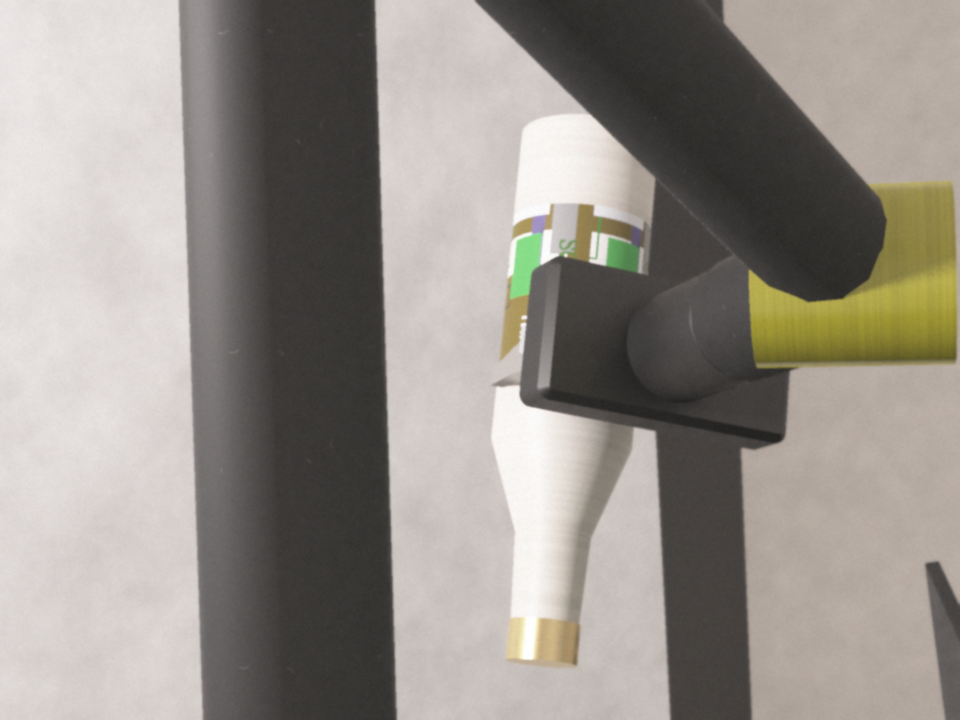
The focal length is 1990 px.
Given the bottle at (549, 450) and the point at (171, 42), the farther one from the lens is the point at (171, 42).
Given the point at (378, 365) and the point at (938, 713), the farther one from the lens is the point at (938, 713).
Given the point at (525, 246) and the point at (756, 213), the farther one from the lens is the point at (525, 246).
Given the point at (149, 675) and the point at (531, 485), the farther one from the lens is the point at (149, 675).
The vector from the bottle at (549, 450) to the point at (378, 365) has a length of three hundred sixty-eight millimetres.
